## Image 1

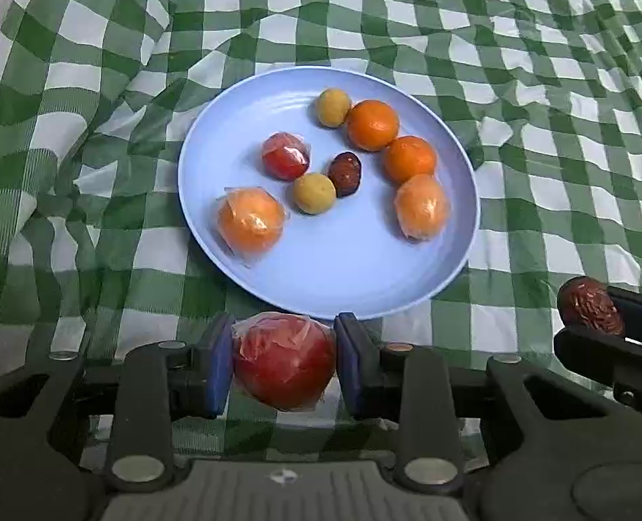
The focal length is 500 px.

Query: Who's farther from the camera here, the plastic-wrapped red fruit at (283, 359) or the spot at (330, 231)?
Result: spot at (330, 231)
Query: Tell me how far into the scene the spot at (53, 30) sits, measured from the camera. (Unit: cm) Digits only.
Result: 25
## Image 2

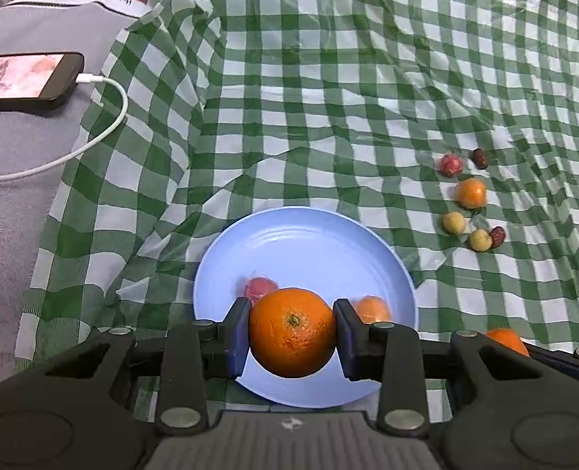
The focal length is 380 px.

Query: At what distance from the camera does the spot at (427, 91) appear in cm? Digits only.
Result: 55
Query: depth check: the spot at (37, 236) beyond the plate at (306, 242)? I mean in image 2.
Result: no
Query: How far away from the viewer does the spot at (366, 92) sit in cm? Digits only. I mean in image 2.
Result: 56
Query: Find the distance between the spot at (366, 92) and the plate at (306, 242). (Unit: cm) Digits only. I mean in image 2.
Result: 31
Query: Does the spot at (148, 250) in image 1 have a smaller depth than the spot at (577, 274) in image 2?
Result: yes
